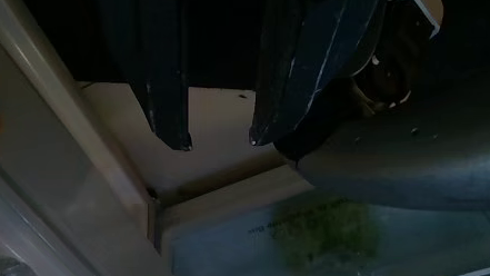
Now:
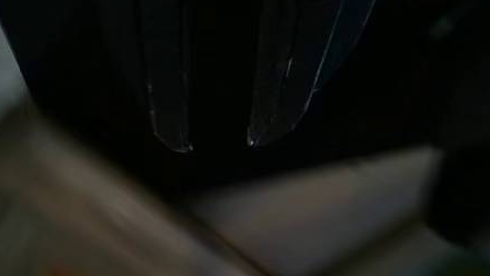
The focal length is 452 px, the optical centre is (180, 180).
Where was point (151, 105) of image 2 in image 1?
on the gripper
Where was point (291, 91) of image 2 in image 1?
on the gripper
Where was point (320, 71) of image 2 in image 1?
on the gripper
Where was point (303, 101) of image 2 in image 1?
on the gripper
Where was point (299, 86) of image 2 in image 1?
on the gripper
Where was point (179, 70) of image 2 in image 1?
on the gripper
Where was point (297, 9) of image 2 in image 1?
on the gripper
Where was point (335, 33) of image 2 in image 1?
on the gripper
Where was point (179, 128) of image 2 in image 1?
on the gripper
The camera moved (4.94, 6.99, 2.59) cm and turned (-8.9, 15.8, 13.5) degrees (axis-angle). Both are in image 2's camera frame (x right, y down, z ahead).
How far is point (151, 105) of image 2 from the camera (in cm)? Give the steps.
In image 1: it moves with the camera, so can't triangulate
Depth ≈ 8.9 cm
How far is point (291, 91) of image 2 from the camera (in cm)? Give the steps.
In image 1: it moves with the camera, so can't triangulate
Depth ≈ 8.7 cm
